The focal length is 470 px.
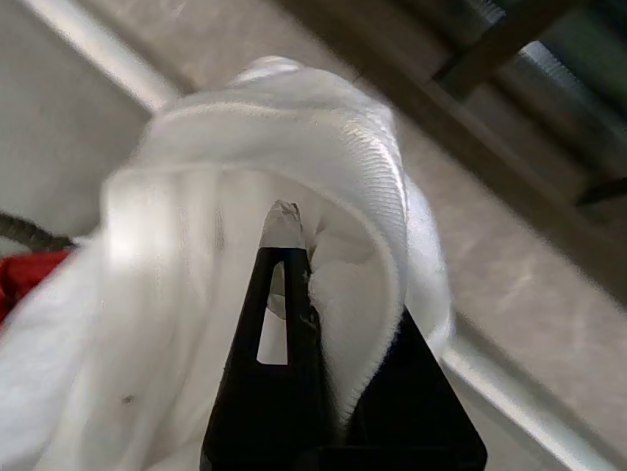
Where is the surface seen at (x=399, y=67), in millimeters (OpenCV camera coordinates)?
(54, -107, 312)

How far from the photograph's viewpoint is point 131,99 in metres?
0.55

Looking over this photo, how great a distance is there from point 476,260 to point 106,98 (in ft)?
1.57

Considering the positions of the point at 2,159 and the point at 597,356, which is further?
the point at 2,159

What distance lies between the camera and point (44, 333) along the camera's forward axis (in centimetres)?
16.2

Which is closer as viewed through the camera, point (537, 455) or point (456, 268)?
point (456, 268)

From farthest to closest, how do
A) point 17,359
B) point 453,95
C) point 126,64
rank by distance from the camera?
point 126,64 > point 453,95 > point 17,359

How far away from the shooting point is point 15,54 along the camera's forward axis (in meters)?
0.57

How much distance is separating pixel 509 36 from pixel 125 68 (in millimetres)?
407

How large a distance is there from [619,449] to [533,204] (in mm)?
190

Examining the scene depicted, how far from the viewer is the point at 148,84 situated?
513 millimetres

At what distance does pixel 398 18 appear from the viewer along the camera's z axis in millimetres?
310

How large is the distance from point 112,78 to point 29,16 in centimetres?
15.8

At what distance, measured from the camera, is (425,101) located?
12.57 inches

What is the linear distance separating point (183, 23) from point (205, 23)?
0.051ft

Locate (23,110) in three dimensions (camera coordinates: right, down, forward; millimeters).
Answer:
(-355, -154, 559)

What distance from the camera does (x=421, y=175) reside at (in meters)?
0.36

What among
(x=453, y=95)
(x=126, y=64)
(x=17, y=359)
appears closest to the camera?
(x=17, y=359)

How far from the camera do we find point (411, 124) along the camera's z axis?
1.160 ft

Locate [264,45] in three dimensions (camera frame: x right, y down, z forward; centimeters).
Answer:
(-3.5, -13.7, 34.5)

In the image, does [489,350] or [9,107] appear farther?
[9,107]

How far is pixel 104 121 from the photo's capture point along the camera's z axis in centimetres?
57.8

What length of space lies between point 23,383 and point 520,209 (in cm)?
31.8
